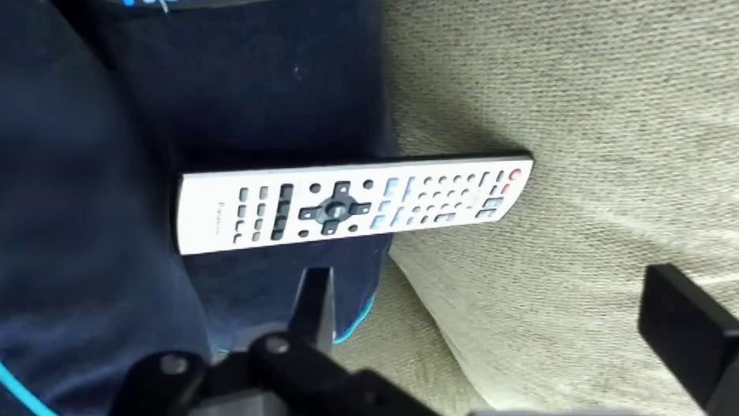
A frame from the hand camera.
**Question:** Find the distance between the white remote at pixel (354, 205) and the camera. I need it in cm.
**Answer:** 29.9

**Question:** What is the depth value of the point at (215, 228), in cm?
**Answer:** 27.4

**Question:** depth of the point at (294, 14)
I need it in cm.
**Answer:** 25.0

**Question:** Give me the range from the camera to the point at (89, 75). I need it in cm.
**Answer:** 22.3

